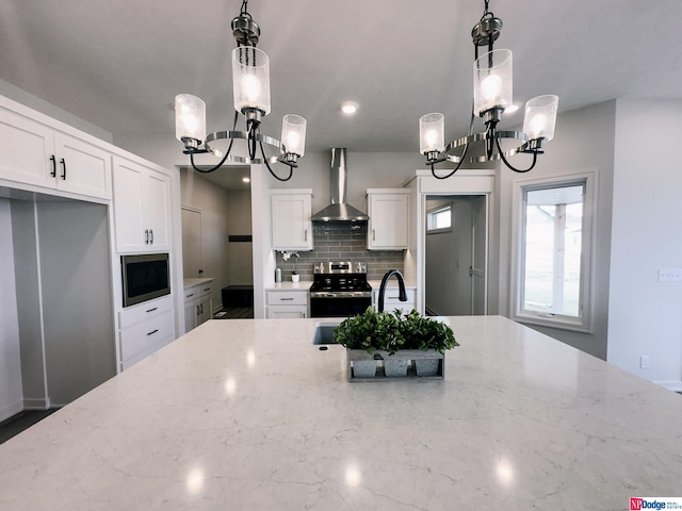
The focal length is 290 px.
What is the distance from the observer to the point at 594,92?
8.06 feet

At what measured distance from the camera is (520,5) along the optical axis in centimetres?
155

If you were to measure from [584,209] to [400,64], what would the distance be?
2.32 metres

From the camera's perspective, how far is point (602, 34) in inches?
69.5

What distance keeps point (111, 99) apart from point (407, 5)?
8.47 ft

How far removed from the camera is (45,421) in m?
0.90

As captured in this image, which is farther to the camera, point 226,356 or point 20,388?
point 20,388

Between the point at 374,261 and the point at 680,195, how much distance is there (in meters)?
3.08

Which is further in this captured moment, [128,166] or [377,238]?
[377,238]

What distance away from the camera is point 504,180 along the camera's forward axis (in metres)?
3.29

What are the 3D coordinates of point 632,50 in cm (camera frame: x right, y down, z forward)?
(196, -138, 192)

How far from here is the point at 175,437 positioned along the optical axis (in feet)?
2.69

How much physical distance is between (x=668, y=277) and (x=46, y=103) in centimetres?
589

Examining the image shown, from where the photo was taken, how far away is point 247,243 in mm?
6598

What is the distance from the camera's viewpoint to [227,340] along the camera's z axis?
1.63 metres

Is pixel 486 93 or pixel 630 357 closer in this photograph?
pixel 486 93

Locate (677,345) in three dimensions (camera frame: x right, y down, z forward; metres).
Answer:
(3.16, 0.85, 2.70)

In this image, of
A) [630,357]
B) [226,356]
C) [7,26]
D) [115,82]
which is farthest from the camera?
[630,357]

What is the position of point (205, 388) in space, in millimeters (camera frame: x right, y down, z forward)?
(-523, 511, 1103)

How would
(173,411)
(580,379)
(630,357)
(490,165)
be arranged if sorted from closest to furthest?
1. (173,411)
2. (580,379)
3. (630,357)
4. (490,165)

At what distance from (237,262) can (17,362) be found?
4.25m

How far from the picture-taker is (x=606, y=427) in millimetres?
844

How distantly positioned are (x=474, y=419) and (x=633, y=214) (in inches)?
118
